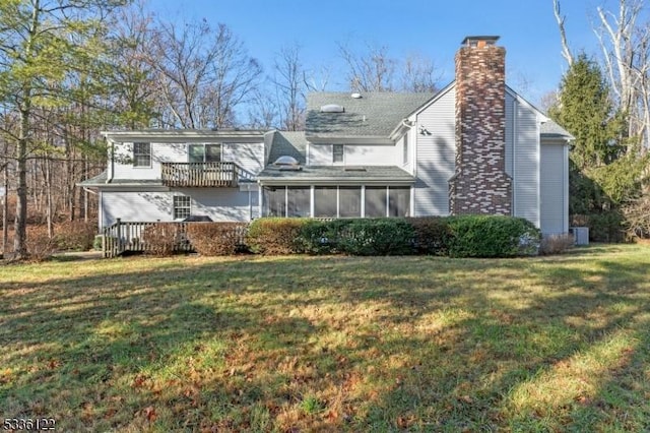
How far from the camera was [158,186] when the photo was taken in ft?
60.6

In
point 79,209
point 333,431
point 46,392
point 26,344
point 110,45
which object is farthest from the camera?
point 79,209

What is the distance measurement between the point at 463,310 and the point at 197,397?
369 cm

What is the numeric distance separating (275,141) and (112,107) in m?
8.20

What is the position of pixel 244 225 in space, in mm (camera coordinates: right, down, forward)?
(-2607, 279, 12211)

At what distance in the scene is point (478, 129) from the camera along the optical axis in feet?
48.4

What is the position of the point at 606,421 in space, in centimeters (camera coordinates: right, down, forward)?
(218, 158, 292)

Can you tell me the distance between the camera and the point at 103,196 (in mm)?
18438

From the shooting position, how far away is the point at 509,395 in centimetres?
327

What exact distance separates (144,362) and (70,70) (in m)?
10.9

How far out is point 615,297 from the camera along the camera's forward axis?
19.8 feet

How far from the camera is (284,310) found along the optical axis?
545 centimetres

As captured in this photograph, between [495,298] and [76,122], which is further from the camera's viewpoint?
[76,122]

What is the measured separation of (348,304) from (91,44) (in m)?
11.3

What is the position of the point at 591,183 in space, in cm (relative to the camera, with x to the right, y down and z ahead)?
(1301, -161, 1845)

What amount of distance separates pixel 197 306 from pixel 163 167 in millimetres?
13961

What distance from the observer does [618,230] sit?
18.0 metres

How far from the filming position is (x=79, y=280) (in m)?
8.00

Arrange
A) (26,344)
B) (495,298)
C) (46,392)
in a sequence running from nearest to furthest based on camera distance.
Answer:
(46,392)
(26,344)
(495,298)

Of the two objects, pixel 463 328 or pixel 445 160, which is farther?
pixel 445 160

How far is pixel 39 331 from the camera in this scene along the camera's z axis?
4.87 metres

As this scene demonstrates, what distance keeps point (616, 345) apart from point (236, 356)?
4241 millimetres

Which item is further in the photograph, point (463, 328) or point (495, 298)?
point (495, 298)
